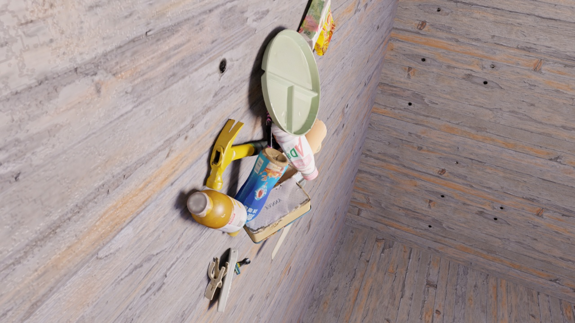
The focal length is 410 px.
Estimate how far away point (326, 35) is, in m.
1.071
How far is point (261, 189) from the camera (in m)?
0.852
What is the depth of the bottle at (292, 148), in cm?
99.3
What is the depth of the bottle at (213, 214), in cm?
76.1
